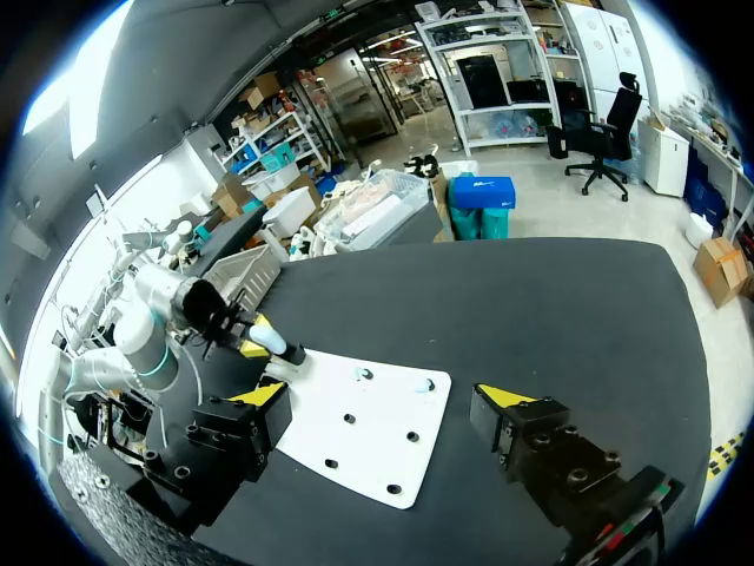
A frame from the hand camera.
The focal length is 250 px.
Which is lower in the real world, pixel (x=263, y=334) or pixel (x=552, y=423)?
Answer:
pixel (x=263, y=334)
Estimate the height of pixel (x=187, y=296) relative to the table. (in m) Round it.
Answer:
0.19 meters
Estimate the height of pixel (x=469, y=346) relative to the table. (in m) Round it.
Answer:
0.00 meters
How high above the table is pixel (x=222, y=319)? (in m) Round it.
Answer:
0.12 meters
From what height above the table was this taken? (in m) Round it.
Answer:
0.27 meters
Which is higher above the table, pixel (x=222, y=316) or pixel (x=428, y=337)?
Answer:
pixel (x=222, y=316)
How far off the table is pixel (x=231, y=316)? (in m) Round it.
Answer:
0.11 meters
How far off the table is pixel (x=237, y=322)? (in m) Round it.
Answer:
0.10 meters
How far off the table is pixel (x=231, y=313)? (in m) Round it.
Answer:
0.11 meters
